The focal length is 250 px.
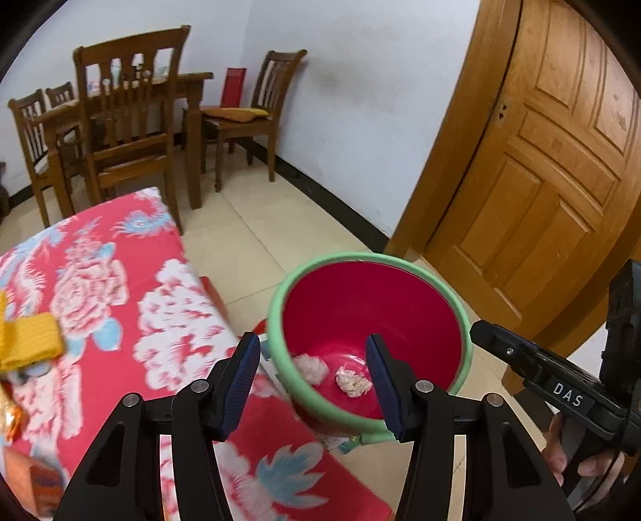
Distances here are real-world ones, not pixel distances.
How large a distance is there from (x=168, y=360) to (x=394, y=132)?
1134 millimetres

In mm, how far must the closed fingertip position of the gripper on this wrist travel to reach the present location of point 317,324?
287

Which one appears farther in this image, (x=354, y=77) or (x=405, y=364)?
(x=354, y=77)

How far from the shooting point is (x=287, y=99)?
1.348 meters

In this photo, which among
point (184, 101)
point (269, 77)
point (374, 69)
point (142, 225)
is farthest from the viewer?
point (184, 101)

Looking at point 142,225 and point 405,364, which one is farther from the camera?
point 142,225

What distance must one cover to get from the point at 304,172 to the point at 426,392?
1592mm

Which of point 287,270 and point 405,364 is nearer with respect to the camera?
point 405,364

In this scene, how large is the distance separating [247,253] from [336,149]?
0.736 meters

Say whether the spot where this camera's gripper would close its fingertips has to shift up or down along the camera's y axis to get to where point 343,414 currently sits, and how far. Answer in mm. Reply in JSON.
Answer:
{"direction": "down", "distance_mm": 91}

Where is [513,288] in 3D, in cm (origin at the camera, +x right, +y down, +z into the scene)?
(96.0, 6.9, 91.6)

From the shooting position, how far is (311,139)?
1.344m

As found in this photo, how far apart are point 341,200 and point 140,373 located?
131.5 cm

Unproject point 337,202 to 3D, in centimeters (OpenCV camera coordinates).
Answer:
(12.2, -40.8, 136.0)

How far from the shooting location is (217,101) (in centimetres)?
179.6

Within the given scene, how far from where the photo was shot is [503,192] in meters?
0.841

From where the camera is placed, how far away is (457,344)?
0.271 metres

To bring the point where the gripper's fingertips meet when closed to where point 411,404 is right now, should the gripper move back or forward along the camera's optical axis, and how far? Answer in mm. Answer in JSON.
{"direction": "back", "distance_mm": 61}

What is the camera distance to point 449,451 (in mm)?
45

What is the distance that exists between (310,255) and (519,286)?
104.7cm

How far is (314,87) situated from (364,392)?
1508 millimetres

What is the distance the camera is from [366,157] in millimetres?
1100

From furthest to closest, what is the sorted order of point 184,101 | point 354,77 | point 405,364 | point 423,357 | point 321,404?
point 184,101 → point 354,77 → point 423,357 → point 321,404 → point 405,364

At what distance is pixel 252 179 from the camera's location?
5.184 feet

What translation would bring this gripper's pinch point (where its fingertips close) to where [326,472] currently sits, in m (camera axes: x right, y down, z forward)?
(0.008, 0.109, 0.007)

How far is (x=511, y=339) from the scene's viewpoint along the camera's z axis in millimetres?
125

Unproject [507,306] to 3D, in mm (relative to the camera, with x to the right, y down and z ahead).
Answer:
(960, 159, 956)
